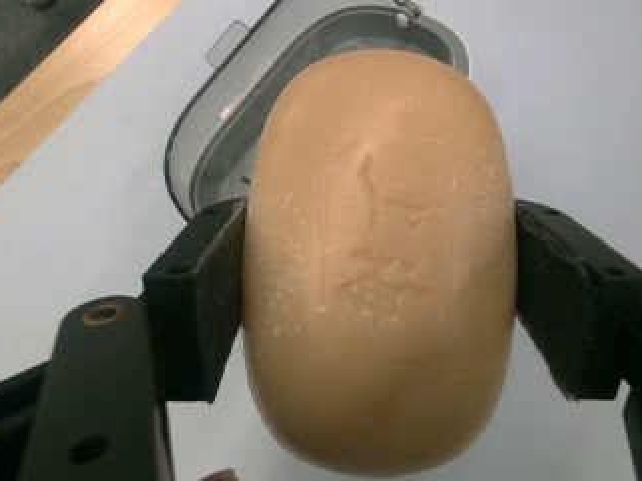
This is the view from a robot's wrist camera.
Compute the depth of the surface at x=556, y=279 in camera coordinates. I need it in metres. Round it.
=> Roughly 0.08 metres from the viewpoint.
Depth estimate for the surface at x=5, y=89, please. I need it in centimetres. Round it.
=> About 105 centimetres from the camera.
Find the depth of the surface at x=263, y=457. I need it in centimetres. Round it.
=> The surface at x=263, y=457 sits about 19 centimetres away.
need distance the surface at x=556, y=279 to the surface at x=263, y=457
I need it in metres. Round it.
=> About 0.16 metres.
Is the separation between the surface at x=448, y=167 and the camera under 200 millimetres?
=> Yes.
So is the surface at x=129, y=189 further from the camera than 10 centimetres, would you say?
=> Yes.
